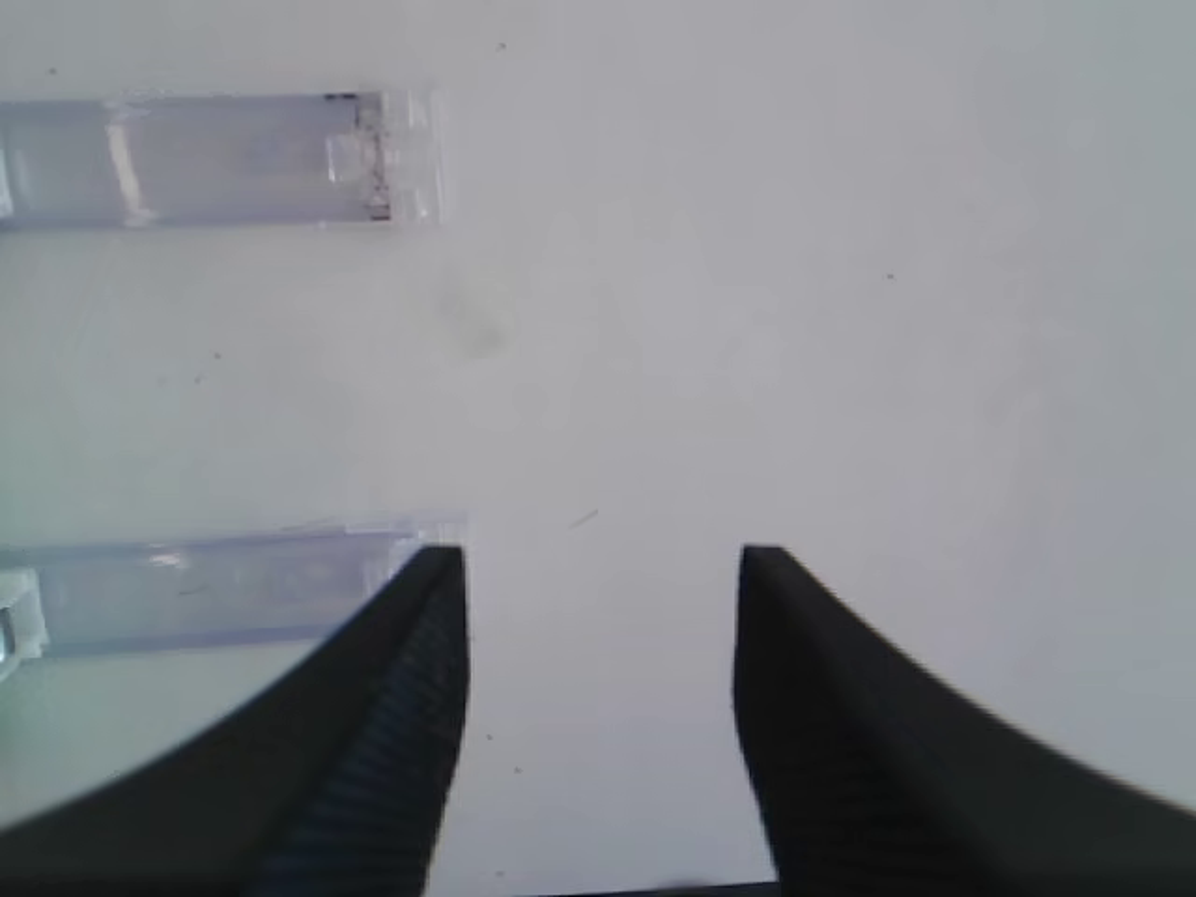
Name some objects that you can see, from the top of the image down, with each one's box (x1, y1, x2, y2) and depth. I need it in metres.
1. clear plastic tube: [0, 90, 443, 230], 0.255 m
2. clear plastic tube: [0, 518, 460, 658], 0.281 m

